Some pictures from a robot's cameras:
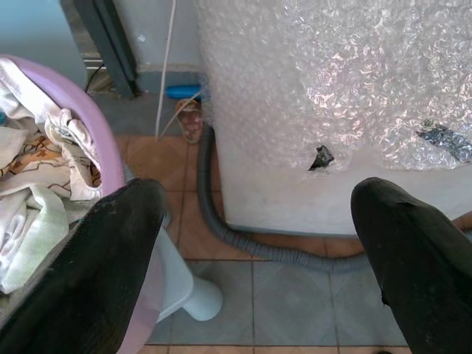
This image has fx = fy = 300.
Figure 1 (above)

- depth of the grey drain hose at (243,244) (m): 0.789
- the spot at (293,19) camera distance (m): 0.190
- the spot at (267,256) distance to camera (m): 0.781
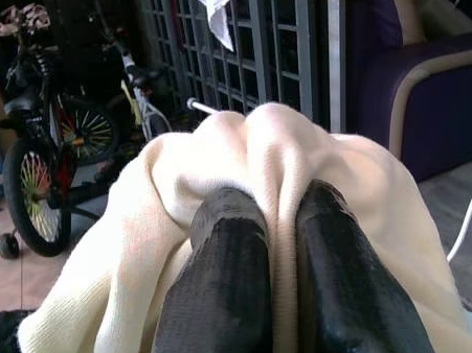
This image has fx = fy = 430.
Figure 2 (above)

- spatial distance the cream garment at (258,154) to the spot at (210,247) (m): 0.030
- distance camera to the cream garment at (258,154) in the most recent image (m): 0.091
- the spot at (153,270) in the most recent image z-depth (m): 0.096
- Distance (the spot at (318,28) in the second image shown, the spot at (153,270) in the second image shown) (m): 1.199
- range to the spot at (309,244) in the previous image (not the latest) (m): 0.792
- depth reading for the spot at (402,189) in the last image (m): 0.132
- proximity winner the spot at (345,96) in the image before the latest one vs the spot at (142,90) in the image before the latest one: spot at (345,96) in the image before the latest one
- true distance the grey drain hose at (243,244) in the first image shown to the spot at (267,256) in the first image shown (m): 0.069
